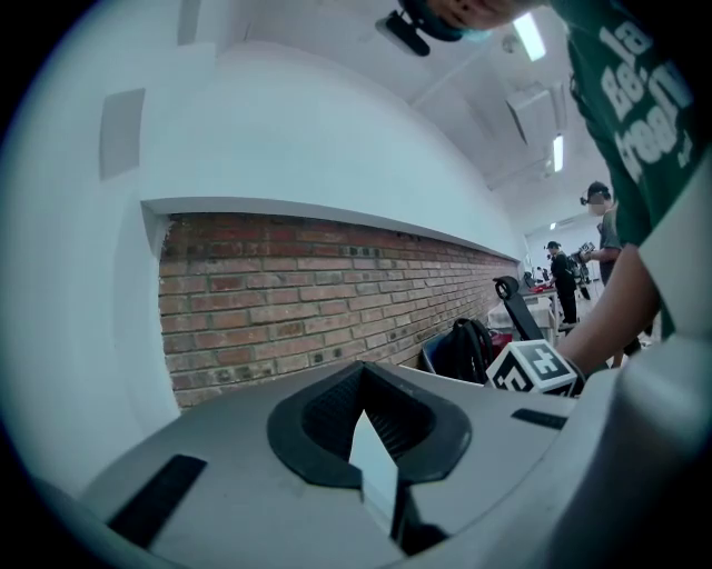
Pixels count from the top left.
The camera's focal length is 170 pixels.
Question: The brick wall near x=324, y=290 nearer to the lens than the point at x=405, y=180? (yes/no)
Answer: yes

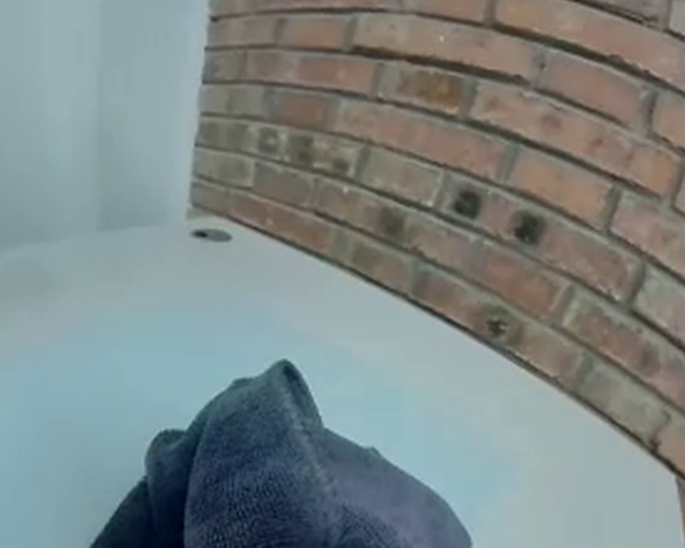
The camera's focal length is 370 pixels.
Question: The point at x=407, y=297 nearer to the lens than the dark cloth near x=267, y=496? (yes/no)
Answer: no

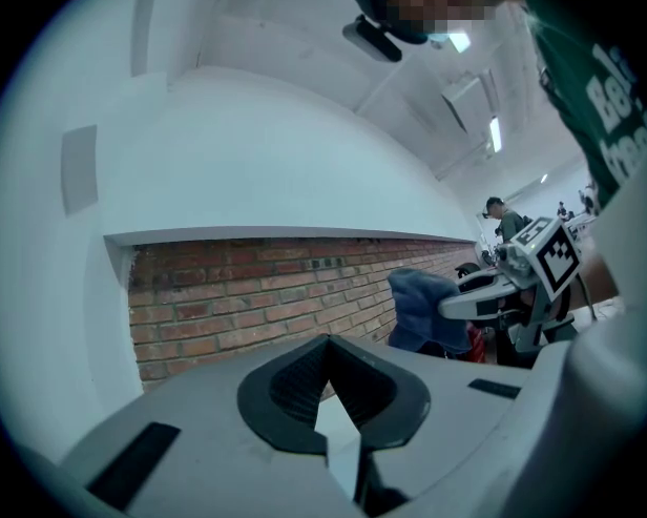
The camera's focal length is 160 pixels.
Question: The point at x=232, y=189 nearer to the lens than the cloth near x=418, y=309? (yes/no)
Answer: no

